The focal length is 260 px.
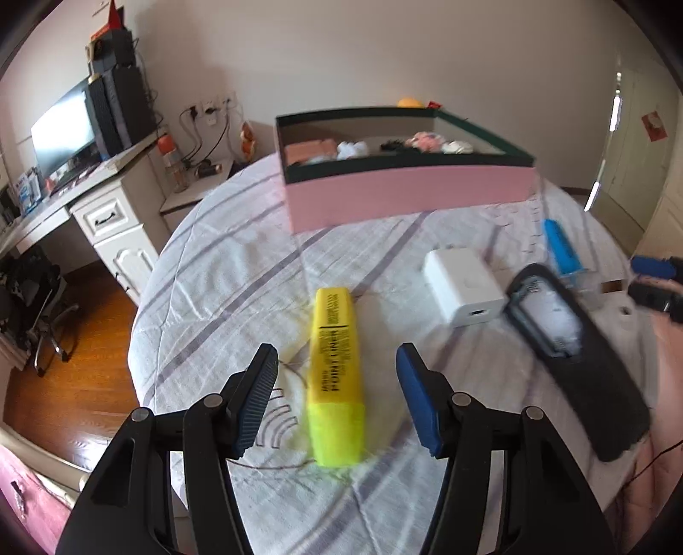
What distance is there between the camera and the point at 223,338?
149 mm

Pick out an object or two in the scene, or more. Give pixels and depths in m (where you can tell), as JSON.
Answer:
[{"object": "monitor", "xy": [64, 132]}, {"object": "blue highlighter", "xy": [561, 246]}, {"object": "yellow highlighter", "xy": [335, 384], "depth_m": 0.106}, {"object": "white charger", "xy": [462, 285], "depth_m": 0.144}, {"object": "pink box", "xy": [409, 192], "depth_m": 0.217}]

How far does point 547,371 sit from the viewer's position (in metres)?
0.116

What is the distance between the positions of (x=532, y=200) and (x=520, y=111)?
1.736m

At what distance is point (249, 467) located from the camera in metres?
0.098

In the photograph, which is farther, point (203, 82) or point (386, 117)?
point (203, 82)

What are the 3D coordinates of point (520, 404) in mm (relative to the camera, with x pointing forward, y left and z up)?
(107, -102, -68)

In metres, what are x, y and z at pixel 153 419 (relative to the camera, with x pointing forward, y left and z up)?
(0.061, 0.059, -0.045)

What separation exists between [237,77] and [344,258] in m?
1.237

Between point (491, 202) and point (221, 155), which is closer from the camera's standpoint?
point (491, 202)

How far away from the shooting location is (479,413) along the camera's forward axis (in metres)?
0.065

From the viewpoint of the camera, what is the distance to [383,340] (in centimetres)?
14.4

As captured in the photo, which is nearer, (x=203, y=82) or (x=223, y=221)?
(x=223, y=221)

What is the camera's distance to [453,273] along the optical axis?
15.1 centimetres

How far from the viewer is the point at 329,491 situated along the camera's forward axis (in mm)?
90

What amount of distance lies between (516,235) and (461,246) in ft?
0.235

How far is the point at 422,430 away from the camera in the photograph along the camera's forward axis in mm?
75

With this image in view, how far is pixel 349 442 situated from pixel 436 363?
0.215 feet
